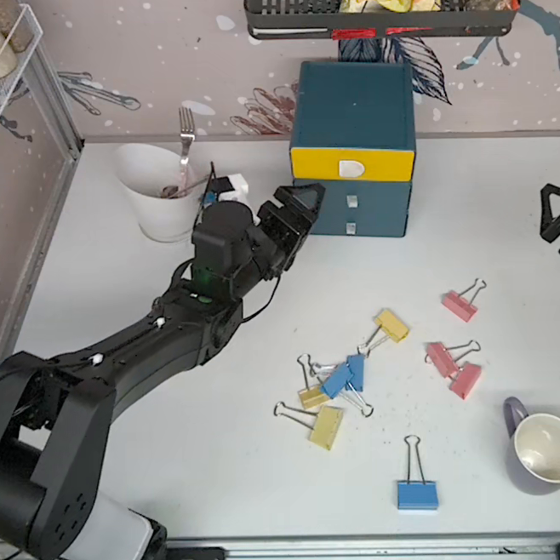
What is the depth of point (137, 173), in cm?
103.8
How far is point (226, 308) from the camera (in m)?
0.683
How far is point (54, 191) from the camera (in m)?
1.215
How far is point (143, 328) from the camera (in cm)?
58.5
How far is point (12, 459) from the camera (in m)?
0.463
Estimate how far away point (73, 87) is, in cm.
119.2
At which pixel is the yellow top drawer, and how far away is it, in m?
(304, 163), 0.932 m
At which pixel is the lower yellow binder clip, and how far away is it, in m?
(326, 425), 0.859 m
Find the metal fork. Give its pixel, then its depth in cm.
(187, 116), 103.4 cm
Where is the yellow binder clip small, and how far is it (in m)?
(311, 393), 0.901 m
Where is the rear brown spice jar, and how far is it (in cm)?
(1, 8), 86.1 cm
